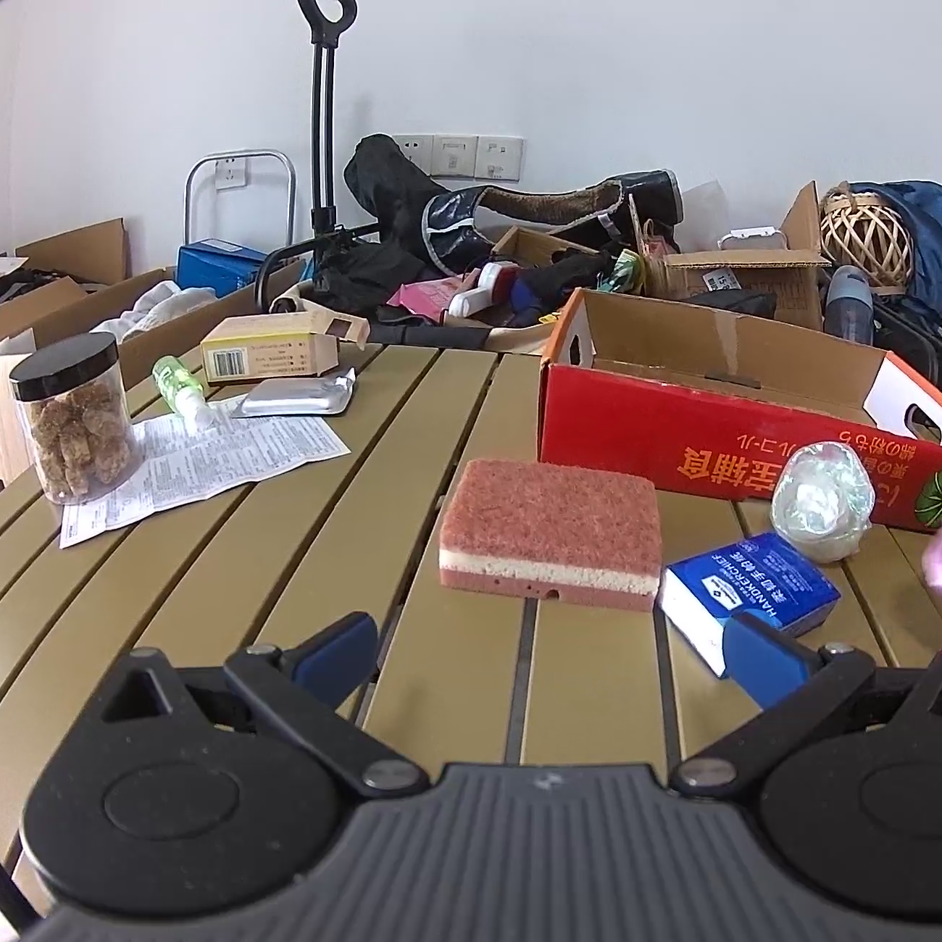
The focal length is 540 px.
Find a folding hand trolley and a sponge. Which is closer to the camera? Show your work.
Folding hand trolley: pixel (318, 130), depth ≈ 65.2 cm
Sponge: pixel (551, 532), depth ≈ 24.0 cm
Depths: 24.0 < 65.2
Closer to the camera: sponge
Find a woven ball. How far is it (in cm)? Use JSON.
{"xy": [865, 238], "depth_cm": 78.7}
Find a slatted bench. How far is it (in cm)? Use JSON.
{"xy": [280, 566], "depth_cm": 24.7}
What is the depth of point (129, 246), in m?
0.950
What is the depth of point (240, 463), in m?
0.315
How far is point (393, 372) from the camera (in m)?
0.468
